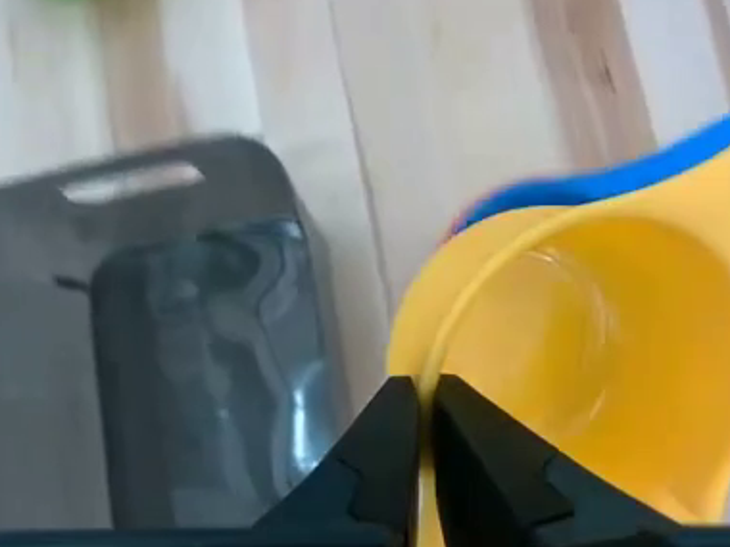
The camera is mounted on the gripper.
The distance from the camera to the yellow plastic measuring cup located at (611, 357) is 139 millimetres.
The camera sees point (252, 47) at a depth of 318 millimetres.
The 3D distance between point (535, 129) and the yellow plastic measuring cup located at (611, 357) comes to 172 millimetres.
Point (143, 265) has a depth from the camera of 305 millimetres.
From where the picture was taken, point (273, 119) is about 308 millimetres away.
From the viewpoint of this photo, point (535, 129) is 287 millimetres away.
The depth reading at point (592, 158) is 280 millimetres.
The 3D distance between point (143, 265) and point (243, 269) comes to 52 millimetres.
